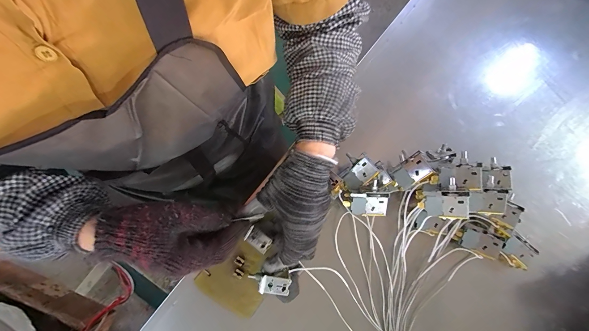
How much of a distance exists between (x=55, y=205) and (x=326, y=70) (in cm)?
30.9

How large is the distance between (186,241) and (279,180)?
0.390 ft

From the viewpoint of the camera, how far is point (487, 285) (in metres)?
0.430

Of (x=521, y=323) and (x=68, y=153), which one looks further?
(x=521, y=323)

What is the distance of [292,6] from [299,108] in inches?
4.16

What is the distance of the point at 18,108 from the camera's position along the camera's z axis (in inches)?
6.93

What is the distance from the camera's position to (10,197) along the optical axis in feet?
0.831

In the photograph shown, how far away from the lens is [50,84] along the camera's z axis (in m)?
0.181

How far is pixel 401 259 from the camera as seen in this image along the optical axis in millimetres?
400

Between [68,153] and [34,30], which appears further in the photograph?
[68,153]

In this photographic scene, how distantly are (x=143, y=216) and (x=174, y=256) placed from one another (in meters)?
0.051

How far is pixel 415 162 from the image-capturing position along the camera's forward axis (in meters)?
0.376

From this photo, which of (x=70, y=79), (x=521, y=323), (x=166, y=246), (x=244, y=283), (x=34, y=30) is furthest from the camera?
(x=521, y=323)

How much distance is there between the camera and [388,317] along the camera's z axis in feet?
1.282

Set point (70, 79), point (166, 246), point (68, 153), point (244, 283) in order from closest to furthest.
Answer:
point (70, 79), point (68, 153), point (166, 246), point (244, 283)

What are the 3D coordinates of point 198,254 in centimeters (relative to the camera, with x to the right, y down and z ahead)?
(-10.0, 9.3, 27.3)

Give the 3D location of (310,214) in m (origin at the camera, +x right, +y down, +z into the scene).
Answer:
(0.019, 0.055, 0.297)

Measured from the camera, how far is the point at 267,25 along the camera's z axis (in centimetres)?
25.8

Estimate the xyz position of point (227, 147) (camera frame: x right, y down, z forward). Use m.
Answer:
(-0.114, -0.031, 0.443)

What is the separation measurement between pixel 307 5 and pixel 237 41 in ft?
0.286

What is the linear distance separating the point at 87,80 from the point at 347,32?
0.255 meters

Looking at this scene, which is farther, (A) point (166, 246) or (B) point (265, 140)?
(B) point (265, 140)

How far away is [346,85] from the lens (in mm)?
308
